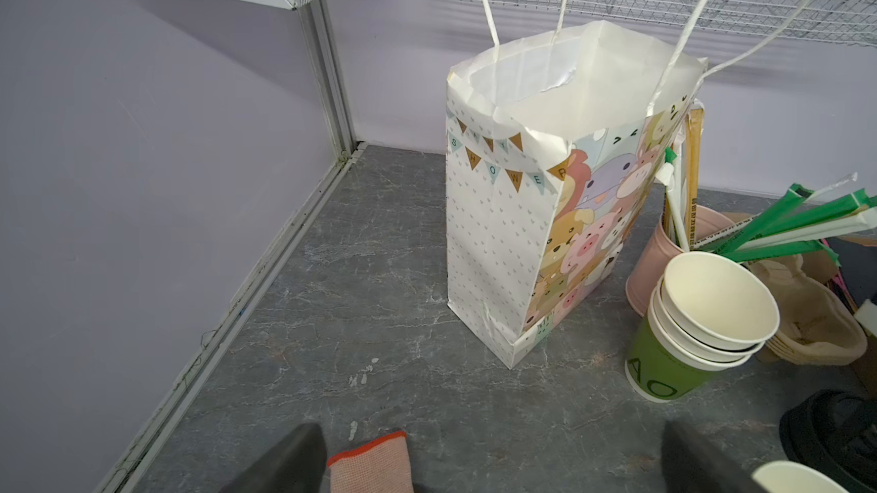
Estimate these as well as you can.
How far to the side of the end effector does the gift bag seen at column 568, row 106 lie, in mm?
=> 97 mm to the right.
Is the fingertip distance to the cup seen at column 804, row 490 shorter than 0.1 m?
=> Nope.
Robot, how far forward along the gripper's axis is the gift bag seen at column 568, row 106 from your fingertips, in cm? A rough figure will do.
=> Approx. 36 cm.
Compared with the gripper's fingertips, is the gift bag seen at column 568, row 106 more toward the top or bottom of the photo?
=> Top.
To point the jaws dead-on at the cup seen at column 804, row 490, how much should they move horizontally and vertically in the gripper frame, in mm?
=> 224 mm to the right and 159 mm down.
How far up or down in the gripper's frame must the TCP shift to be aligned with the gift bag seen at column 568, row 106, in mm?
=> 50 mm up.
